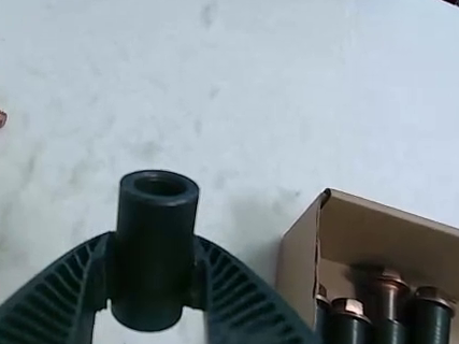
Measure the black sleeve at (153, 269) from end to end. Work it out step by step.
Actual span ≈ 4.4 cm
Edge pixels: (149, 170), (157, 332)
Span in the image = √((157 − 149)² + (332 − 170)²) = 162 px
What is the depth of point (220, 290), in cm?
10.9
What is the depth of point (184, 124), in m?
0.29
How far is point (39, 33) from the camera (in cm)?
31.0
